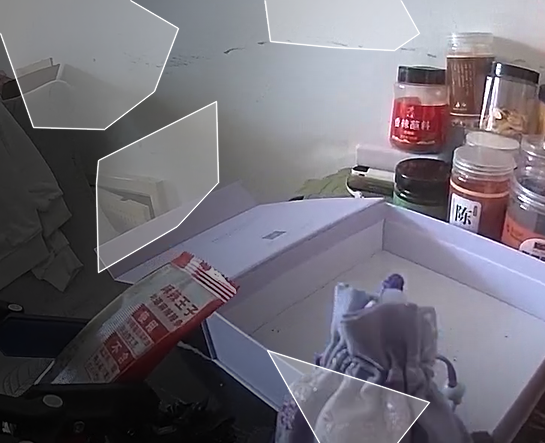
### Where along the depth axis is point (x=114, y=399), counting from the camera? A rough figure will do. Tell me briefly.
Point (x=114, y=399) has a depth from the camera of 15 centimetres.

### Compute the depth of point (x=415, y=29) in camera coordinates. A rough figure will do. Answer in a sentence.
From the look of it, point (x=415, y=29) is 56 centimetres from the camera.

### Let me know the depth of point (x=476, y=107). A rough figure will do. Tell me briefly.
Point (x=476, y=107) lies at roughly 50 centimetres from the camera.

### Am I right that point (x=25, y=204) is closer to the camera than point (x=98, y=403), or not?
Nope.

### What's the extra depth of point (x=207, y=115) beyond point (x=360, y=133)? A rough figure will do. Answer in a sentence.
The depth of point (x=207, y=115) exceeds that of point (x=360, y=133) by 18 centimetres.

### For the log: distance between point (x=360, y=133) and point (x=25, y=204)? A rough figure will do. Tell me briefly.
Going straight from point (x=360, y=133) to point (x=25, y=204) covers 69 centimetres.

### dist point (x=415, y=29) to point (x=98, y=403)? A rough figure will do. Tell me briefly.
Between point (x=415, y=29) and point (x=98, y=403), the distance is 58 centimetres.

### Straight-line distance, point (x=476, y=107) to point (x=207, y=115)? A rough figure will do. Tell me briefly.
The Euclidean distance from point (x=476, y=107) to point (x=207, y=115) measures 51 centimetres.

